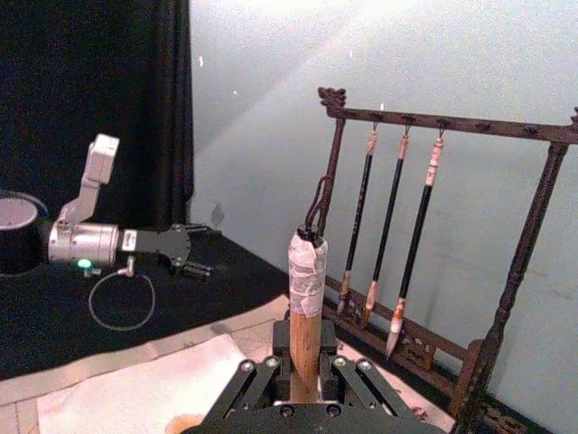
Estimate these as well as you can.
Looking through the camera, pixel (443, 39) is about 0.489 meters away.
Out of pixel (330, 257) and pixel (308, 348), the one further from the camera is pixel (330, 257).
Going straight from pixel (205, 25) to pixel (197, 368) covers 0.882 meters.
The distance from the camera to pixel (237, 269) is 0.773 meters.
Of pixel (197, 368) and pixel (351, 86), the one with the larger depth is pixel (351, 86).
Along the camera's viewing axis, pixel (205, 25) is 0.960 meters out.
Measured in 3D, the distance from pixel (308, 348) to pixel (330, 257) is 0.551 meters.
